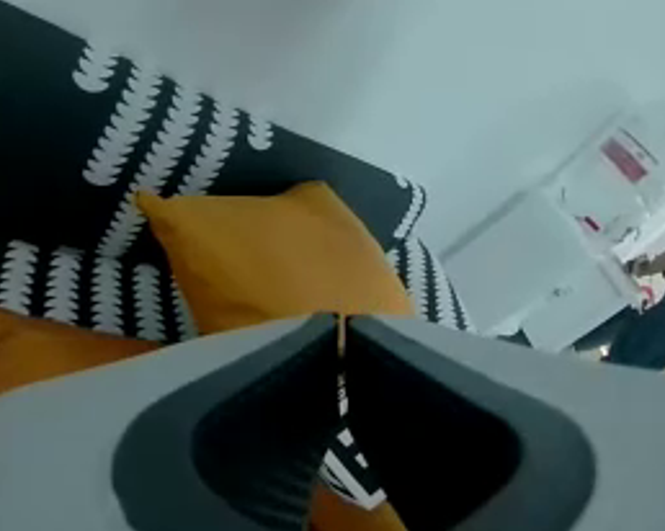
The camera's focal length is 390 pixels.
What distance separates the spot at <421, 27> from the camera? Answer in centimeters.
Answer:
55.6
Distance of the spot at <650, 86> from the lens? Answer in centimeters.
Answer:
101.0
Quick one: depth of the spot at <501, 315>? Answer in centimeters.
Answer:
127.9
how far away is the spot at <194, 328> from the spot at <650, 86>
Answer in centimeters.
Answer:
152.2
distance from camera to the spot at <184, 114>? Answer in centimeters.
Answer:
49.9
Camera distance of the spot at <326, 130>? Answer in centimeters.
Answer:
69.1
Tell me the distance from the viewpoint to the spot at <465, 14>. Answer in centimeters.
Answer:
55.8
